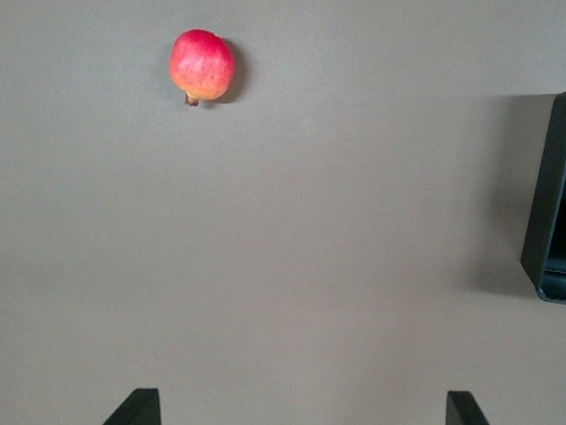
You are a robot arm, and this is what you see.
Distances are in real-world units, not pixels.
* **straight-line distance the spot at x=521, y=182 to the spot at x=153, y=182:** 484 mm
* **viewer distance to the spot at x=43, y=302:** 744 mm
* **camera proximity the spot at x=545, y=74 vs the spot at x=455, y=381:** The spot at x=545, y=74
